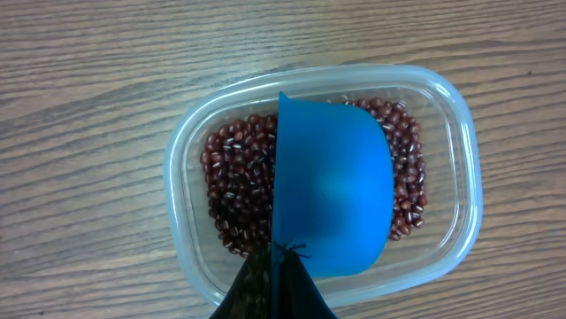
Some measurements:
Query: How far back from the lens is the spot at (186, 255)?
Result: 13.5 centimeters.
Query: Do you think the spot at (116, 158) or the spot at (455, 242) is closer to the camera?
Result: It's the spot at (455, 242).
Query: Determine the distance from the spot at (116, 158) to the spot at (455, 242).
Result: Close to 21.8 centimeters.
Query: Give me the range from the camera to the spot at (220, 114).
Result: 14.6 centimeters from the camera.
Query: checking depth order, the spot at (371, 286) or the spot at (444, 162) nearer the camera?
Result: It looks like the spot at (371, 286) is nearer.
